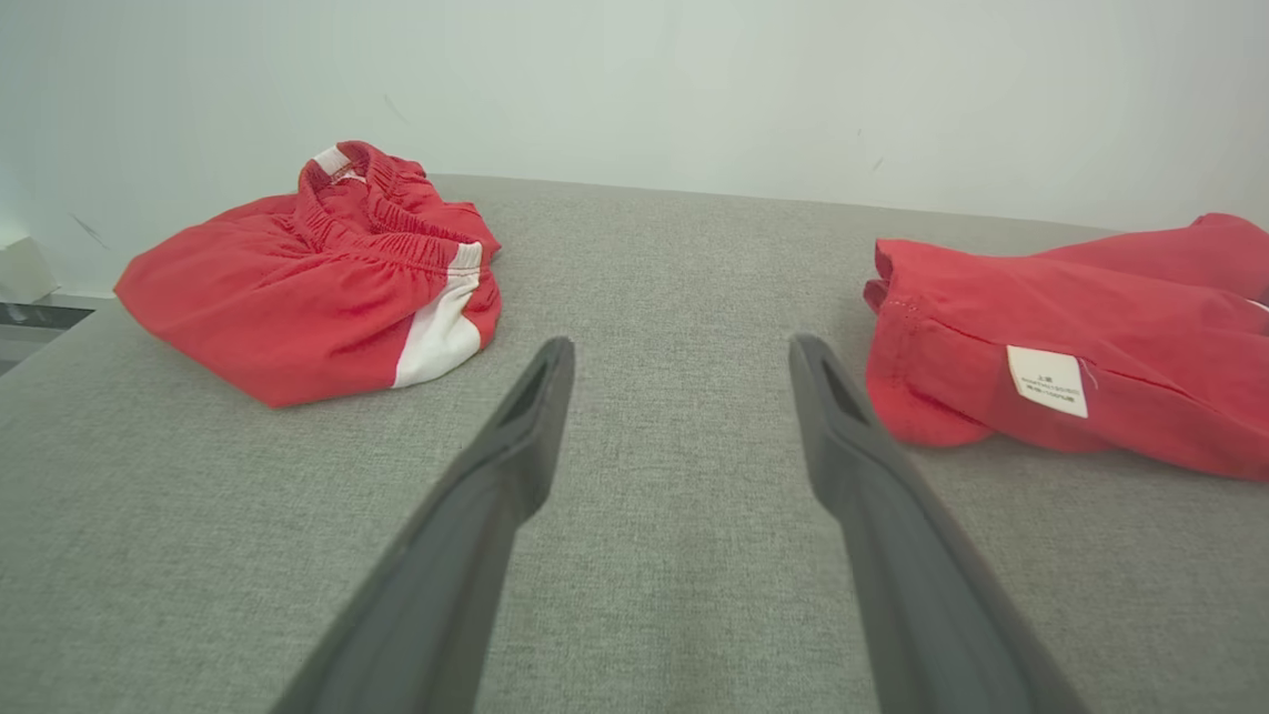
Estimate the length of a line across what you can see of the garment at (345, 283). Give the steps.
Actual span ≈ 15.9 cm
Edges: (202, 364), (475, 210)
Span in the image = √((475 - 202)² + (364 - 210)²) = 313 px
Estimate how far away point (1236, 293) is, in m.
0.281
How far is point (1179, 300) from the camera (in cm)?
26.2
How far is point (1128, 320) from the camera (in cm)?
25.1
